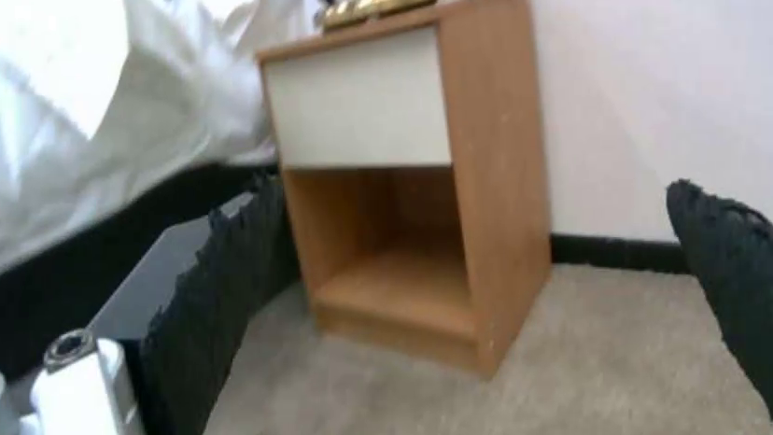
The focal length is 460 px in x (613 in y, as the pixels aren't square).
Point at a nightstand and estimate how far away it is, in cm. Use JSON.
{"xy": [403, 183], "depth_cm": 112.4}
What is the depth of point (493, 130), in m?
0.726
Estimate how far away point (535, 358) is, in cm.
74.2
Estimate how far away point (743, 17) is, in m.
0.701
